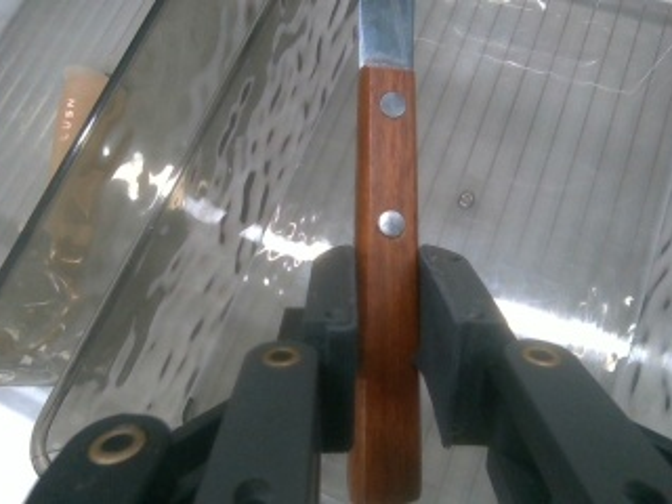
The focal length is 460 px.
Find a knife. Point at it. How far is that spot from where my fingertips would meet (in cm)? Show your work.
Where the fingertips would meet: at (381, 278), depth ≈ 11.2 cm
Knife: at (385, 456), depth ≈ 8.3 cm
Ahead = object depth − fingertip depth = 8.3 − 11.2 = -2.9 cm
Right of the fingertips ≈ -0.2 cm
Down from the fingertips ≈ 3.1 cm
Straight-line distance = √(ahead² + right² + down²) = √((-2.9)² + (-0.2)² + 3.1²) = 4.2 cm
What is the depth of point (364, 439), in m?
0.084
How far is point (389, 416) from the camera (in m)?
0.085
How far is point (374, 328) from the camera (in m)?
0.087
